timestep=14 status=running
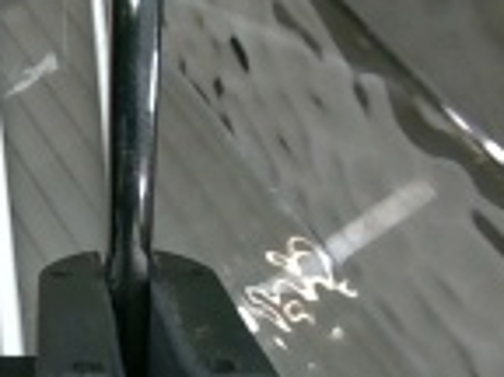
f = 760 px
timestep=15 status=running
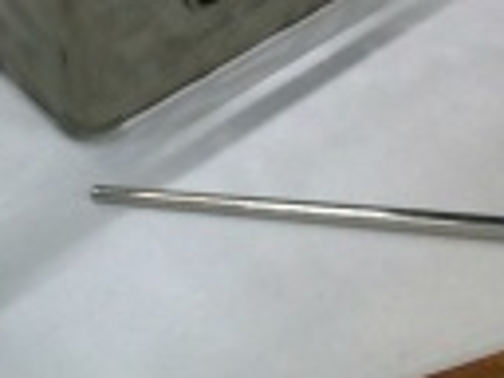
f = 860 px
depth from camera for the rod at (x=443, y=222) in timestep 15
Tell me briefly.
Looks like 23.6 centimetres.
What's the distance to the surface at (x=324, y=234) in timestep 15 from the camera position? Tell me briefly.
I'd estimate 22.9 centimetres.
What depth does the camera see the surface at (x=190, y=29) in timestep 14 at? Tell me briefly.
Approximately 23.0 centimetres.
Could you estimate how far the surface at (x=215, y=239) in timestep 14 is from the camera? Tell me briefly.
About 22.1 centimetres.
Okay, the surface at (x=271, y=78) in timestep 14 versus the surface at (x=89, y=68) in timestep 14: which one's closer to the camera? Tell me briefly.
Pretty sure it's the surface at (x=271, y=78) in timestep 14.
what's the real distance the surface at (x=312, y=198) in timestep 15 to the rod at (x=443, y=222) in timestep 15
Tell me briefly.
My estimate is 3.5 centimetres.
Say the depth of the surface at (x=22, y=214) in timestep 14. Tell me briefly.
Approximately 21.4 centimetres.
